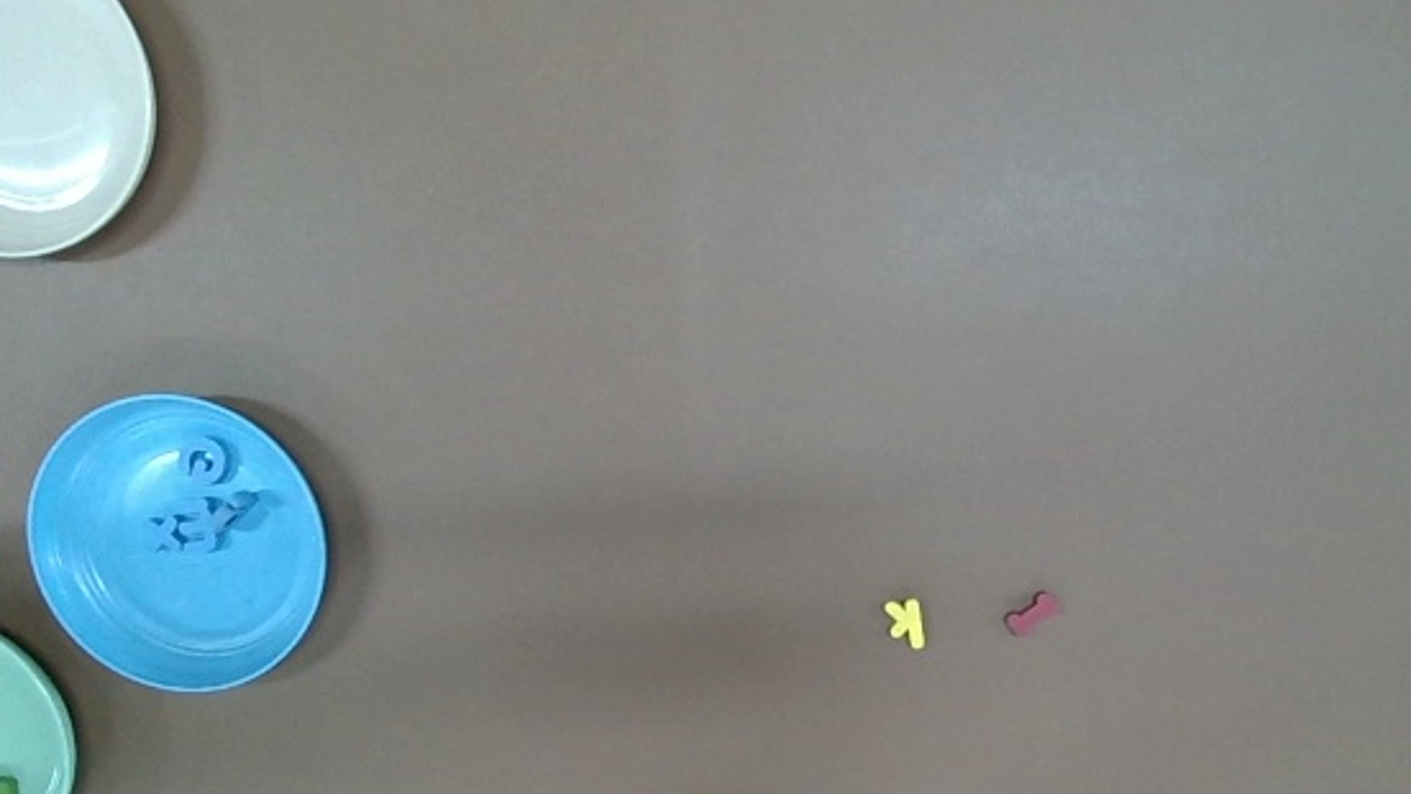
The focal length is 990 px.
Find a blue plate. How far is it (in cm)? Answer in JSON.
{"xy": [172, 521], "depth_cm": 64.9}
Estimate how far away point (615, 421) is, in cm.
64.1
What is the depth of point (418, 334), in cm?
63.7
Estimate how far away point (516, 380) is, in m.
0.64
